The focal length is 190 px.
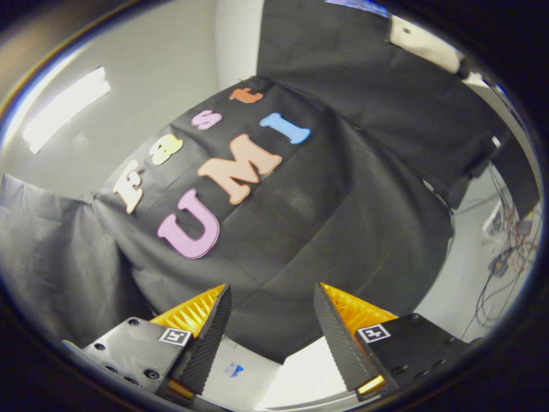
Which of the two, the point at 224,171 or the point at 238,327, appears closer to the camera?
the point at 238,327

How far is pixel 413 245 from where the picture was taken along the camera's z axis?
0.721 metres

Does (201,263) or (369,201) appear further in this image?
(369,201)

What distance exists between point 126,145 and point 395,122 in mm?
1802

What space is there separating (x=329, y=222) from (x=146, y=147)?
1.207 m

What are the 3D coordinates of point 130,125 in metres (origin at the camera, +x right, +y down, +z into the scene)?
(-1.054, -0.697, 0.935)

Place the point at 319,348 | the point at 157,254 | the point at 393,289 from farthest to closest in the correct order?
the point at 157,254 → the point at 393,289 → the point at 319,348

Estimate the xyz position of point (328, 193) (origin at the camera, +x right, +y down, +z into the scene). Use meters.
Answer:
(0.244, -0.065, 0.822)

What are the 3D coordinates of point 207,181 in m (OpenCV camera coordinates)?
(-0.317, -0.134, 0.843)

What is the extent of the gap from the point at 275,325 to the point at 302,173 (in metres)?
0.780

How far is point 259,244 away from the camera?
2.455ft

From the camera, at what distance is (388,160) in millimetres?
908

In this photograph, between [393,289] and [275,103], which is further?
[275,103]

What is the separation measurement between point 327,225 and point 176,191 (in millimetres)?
735

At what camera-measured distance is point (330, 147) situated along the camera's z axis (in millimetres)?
926

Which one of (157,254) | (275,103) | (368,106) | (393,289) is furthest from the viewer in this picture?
(275,103)

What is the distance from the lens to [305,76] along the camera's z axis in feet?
3.140

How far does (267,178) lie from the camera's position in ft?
2.785

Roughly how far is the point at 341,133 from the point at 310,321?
3.668 ft

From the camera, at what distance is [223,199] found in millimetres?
814

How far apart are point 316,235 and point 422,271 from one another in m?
0.623

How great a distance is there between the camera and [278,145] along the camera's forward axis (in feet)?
3.010

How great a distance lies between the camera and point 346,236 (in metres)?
0.752
